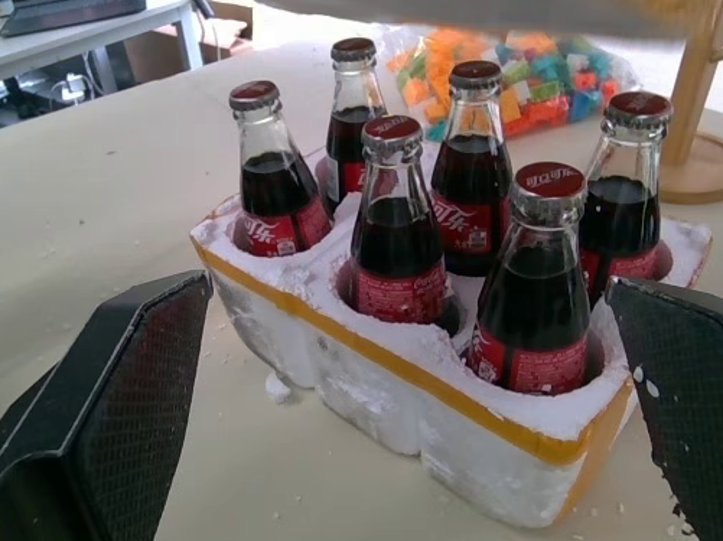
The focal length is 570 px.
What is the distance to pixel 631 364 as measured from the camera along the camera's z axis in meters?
0.100

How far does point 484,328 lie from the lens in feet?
0.806

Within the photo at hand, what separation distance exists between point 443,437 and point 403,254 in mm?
87

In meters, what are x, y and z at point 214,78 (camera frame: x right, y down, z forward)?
(-0.218, -0.285, 0.822)

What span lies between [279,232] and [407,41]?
1.473 ft

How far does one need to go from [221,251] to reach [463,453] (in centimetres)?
17.0

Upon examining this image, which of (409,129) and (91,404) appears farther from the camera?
(409,129)

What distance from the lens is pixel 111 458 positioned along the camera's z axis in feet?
0.204

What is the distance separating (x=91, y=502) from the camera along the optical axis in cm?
5.9

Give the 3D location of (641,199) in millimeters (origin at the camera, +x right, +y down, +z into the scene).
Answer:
(127, -32, 265)

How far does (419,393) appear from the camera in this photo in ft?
0.844

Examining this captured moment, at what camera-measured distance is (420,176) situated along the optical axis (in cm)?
26.4

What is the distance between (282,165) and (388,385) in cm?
13.4

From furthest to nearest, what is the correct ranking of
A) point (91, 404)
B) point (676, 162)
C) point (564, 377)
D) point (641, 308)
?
point (676, 162) > point (564, 377) > point (641, 308) > point (91, 404)

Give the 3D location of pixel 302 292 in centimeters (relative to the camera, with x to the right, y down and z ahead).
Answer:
(-3.0, 1.1, 28.8)

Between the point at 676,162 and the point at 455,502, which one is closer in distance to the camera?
the point at 455,502

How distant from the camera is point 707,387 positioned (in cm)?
7.8

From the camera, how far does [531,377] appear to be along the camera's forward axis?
0.239 m

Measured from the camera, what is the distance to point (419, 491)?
311 mm

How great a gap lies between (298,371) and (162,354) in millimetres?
267

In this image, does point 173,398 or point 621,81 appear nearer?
point 173,398

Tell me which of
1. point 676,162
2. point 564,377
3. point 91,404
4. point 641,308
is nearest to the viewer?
point 91,404

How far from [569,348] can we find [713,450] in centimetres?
16.2
